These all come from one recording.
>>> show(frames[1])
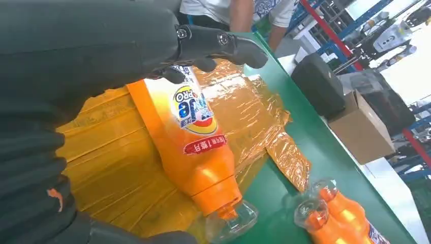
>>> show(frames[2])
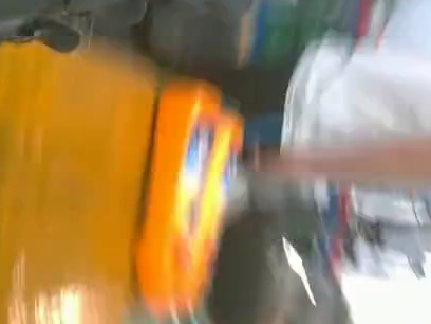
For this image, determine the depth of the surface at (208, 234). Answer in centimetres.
61.3 cm
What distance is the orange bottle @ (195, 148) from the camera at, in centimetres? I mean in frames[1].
22.9 cm
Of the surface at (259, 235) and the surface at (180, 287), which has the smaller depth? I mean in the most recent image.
The surface at (180, 287)
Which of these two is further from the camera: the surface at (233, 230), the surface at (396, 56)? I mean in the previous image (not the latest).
The surface at (396, 56)
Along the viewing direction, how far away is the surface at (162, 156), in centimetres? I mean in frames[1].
24.2 cm
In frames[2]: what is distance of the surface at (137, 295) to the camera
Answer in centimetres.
59.0 cm
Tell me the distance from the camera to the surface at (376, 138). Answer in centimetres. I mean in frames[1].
78.2 cm
